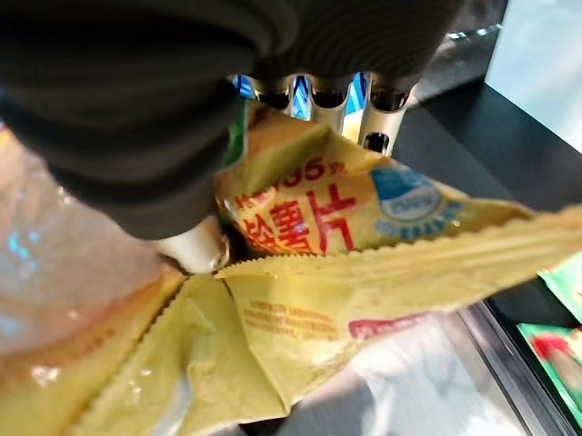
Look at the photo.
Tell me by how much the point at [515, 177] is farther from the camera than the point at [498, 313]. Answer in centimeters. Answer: roughly 11.1 centimeters
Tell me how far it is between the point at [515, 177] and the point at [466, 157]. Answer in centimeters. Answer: roughly 8.8 centimeters
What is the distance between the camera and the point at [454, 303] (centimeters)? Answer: roughly 9.9 centimeters
